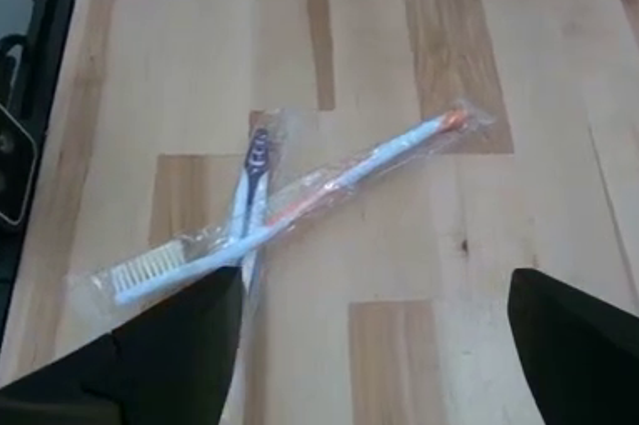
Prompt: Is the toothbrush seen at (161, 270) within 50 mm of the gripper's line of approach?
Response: no

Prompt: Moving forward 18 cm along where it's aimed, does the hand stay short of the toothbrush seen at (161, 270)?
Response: no

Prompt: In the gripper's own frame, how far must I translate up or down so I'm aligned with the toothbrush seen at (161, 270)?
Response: down by 47 mm

